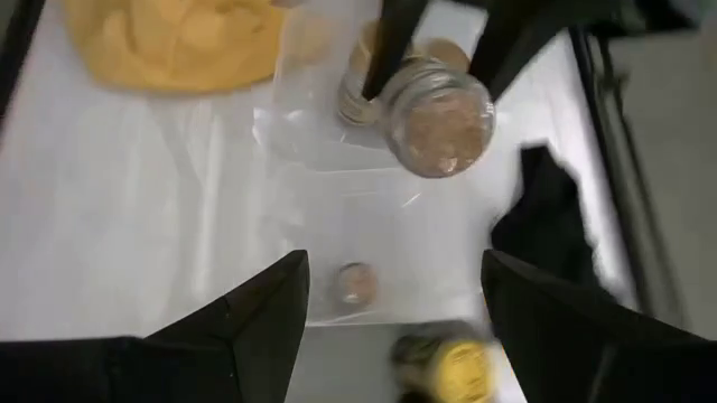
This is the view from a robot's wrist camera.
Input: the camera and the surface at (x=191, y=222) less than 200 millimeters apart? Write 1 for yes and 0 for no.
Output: 0
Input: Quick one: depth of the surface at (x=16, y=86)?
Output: 349 millimeters
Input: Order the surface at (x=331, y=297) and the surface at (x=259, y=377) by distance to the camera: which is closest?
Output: the surface at (x=259, y=377)
